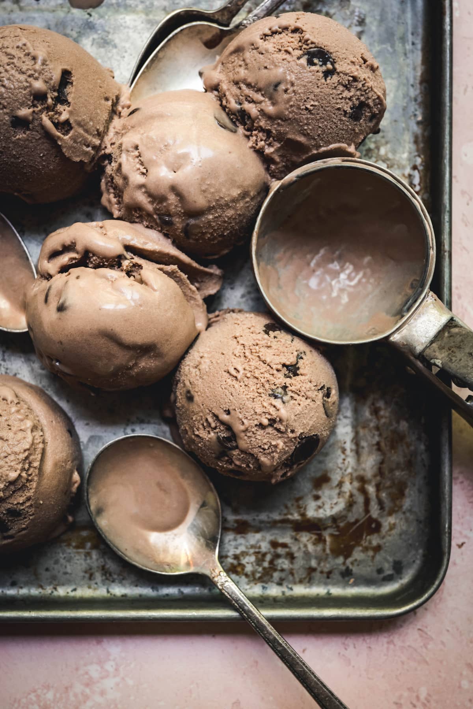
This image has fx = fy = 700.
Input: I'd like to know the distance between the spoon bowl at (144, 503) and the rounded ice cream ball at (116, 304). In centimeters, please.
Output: About 7.4cm.
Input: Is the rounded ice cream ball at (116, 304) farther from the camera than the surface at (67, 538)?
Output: No.
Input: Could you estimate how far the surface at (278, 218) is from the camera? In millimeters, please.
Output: About 230mm.
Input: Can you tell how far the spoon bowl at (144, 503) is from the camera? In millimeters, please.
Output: About 238mm.
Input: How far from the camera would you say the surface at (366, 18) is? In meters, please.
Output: About 0.247m.
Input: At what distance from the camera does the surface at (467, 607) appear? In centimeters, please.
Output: About 25.3cm.
